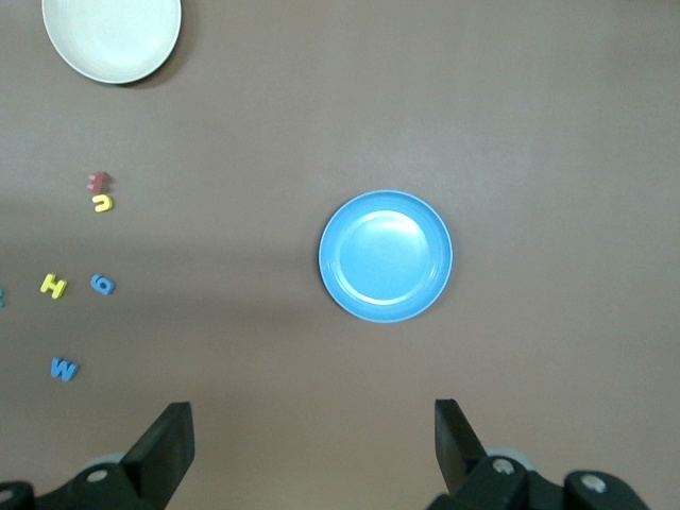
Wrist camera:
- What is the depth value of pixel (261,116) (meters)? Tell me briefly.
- The distance from the camera to pixel (261,116) is 0.617 m.
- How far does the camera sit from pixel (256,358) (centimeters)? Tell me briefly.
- The camera sees pixel (256,358) at a depth of 66.5 cm.
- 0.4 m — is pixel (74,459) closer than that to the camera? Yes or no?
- no
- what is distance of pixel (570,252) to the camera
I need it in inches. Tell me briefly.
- In camera coordinates, pixel (570,252) has a depth of 24.6 in.
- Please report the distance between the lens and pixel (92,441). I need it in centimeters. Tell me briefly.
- From the lens, pixel (92,441) is about 69.6 cm away.
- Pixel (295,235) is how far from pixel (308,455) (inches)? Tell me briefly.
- The distance of pixel (308,455) from pixel (295,235) is about 14.5 in.
